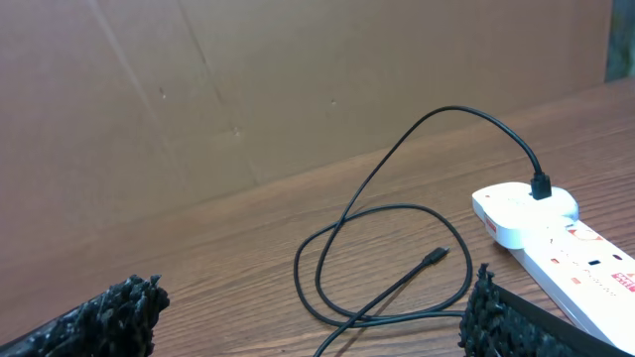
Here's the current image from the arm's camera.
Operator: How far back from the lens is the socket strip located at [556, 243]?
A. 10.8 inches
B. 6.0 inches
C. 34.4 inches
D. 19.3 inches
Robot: A
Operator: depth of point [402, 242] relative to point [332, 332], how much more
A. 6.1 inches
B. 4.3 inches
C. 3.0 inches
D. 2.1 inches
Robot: C
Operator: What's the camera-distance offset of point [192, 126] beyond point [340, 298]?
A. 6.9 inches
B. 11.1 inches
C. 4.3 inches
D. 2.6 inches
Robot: B
